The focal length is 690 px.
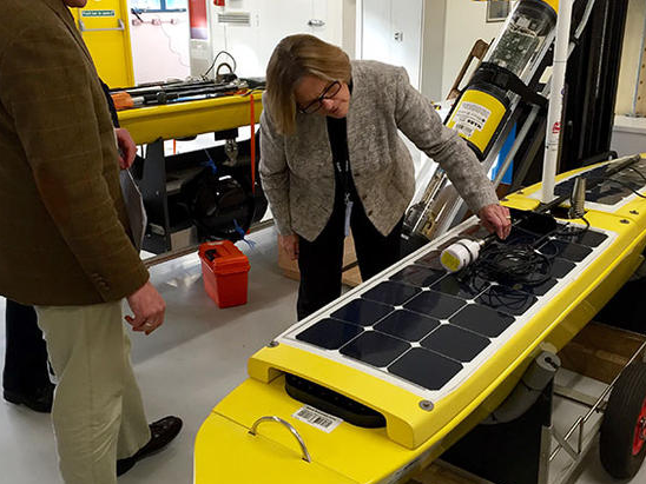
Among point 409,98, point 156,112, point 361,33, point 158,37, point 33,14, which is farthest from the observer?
point 158,37

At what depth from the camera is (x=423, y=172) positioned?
3.92 m

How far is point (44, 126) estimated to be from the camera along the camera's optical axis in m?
1.32

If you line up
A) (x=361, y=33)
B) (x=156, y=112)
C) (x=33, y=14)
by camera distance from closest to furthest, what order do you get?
(x=33, y=14), (x=156, y=112), (x=361, y=33)

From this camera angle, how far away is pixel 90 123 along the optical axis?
4.54 feet

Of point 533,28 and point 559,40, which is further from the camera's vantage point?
point 533,28

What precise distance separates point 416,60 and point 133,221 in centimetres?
540

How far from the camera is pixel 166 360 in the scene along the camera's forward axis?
2.89m

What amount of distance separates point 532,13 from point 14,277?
2662mm

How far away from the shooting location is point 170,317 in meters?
3.26

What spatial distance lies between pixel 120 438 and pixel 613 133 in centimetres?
342

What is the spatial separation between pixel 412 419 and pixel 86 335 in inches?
30.9

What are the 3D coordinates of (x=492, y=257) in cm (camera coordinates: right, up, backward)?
(48, -4, -195)

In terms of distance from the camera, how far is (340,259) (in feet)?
7.54

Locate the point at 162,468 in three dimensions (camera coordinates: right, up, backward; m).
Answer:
(-0.52, -0.73, -2.23)

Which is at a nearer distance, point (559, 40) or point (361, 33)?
point (559, 40)

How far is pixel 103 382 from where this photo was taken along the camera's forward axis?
1671 millimetres

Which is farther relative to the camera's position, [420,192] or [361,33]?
[361,33]

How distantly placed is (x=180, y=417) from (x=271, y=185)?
3.11 ft

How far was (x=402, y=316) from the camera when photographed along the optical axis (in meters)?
1.67

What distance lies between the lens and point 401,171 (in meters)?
2.17

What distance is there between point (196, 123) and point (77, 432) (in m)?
1.86

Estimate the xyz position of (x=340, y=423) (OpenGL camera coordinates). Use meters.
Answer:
(0.03, -0.37, -1.39)
